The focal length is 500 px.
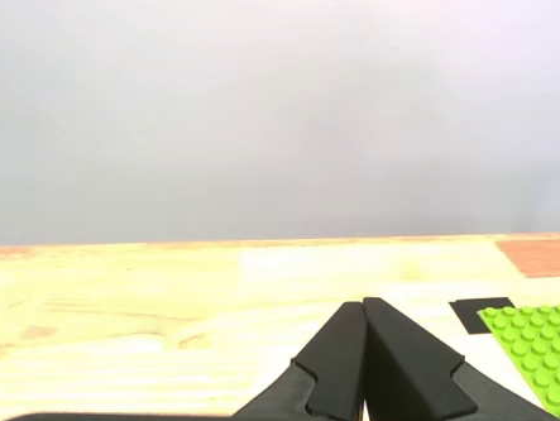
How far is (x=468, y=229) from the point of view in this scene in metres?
1.128

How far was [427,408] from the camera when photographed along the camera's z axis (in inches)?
2.36

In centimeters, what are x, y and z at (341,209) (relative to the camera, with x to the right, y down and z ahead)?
(13.6, -0.2, 108.3)

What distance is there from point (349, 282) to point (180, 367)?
170 mm

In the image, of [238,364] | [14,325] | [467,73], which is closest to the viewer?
[238,364]

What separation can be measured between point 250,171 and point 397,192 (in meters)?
0.322

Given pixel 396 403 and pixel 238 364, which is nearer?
pixel 396 403

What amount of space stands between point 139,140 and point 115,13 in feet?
0.752

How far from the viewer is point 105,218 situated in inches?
41.31

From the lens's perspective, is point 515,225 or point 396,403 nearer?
point 396,403

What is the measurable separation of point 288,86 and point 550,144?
589 mm

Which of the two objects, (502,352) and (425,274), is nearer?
(502,352)

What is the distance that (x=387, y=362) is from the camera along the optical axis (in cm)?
7.8

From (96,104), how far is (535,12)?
855mm

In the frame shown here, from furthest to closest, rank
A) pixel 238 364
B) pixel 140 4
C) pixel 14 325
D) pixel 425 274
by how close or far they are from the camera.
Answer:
pixel 140 4 > pixel 425 274 > pixel 14 325 > pixel 238 364

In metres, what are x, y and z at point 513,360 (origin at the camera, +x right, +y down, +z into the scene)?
(0.169, 0.109, 0.343)

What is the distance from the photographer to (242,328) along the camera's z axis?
38.2 centimetres

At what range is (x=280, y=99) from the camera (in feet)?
3.206

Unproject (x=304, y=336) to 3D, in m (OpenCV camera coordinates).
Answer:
(0.018, 0.095, 0.371)

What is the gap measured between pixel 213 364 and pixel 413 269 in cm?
21.6

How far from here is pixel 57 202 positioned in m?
1.034

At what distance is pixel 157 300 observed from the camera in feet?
1.370

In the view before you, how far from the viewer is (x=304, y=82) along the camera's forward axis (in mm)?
968
